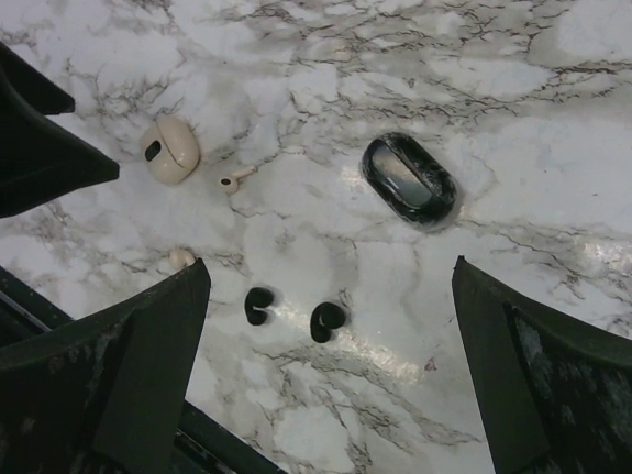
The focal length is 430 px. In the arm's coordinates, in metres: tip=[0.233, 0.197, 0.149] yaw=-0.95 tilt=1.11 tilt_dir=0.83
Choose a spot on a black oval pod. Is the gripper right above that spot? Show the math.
Black oval pod: at (403, 174)
Going straight down, the gripper lands at: (420, 285)
Gap right in the image ≈ -0.001 m
Gap up in the image ≈ 0.065 m
Image right, in the arm's axes = (cos(yaw), sin(yaw)) = (cos(-0.95), sin(-0.95)) = (0.582, -0.813)
Image up, in the arm's axes = (-sin(yaw), cos(yaw)) = (0.813, 0.582)
Move = gap right · image right + gap up · image up = -0.001 · (0.582, -0.813) + 0.065 · (0.813, 0.582) = (0.052, 0.039) m
New position = tip + move = (0.233, 0.197) + (0.052, 0.039) = (0.285, 0.236) m
Length of the move = √(0.052² + 0.039²) = 0.065 m
Lined up (within 0.02 m)? 0.065 ≥ 0.02, so no
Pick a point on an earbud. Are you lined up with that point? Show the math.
Earbud: at (328, 318)
Going straight down, the gripper lands at: (420, 285)
Gap right in the image ≈ -0.060 m
Gap up in the image ≈ -0.020 m
Image right, in the arm's axes = (cos(yaw), sin(yaw)) = (cos(-0.95), sin(-0.95)) = (0.582, -0.813)
Image up, in the arm's axes = (-sin(yaw), cos(yaw)) = (0.813, 0.582)
Move = gap right · image right + gap up · image up = -0.060 · (0.582, -0.813) + (-0.020) · (0.813, 0.582) = (-0.051, 0.037) m
New position = tip + move = (0.233, 0.197) + (-0.051, 0.037) = (0.182, 0.234) m
Length of the move = √((-0.051)² + 0.037²) = 0.063 m
Lined up (within 0.02 m)? 0.063 ≥ 0.02, so no
